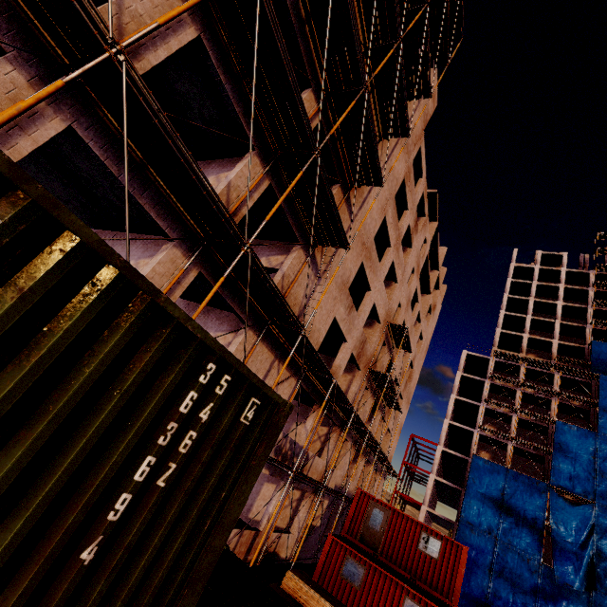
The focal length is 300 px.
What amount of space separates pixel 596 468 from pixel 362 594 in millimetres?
38198

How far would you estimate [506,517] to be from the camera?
35.3 m

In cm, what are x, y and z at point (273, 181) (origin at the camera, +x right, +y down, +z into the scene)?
(-101, -413, 1028)

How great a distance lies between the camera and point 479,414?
4391 cm

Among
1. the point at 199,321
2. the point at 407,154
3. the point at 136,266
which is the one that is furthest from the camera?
the point at 407,154

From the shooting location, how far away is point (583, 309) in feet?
171

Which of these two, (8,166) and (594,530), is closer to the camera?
(8,166)

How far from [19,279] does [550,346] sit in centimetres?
6663

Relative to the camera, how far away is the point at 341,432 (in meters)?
20.1

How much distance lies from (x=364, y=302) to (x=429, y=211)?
18744 millimetres

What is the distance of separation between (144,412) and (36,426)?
58cm

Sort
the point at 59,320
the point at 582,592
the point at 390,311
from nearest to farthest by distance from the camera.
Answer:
1. the point at 59,320
2. the point at 390,311
3. the point at 582,592

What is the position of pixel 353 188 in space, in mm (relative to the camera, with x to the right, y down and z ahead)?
(2481, -5743, 15125)

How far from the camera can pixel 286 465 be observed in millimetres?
14164

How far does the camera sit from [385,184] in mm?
18500

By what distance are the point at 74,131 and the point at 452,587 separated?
73.8 ft

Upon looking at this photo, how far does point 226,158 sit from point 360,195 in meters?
7.71

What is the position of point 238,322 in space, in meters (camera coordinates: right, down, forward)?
(-2.46, 0.73, 11.47)

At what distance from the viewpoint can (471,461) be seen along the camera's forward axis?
130 ft

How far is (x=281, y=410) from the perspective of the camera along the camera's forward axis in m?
3.36

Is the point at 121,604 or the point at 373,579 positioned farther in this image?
the point at 373,579

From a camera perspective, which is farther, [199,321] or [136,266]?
[199,321]

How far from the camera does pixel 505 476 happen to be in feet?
123
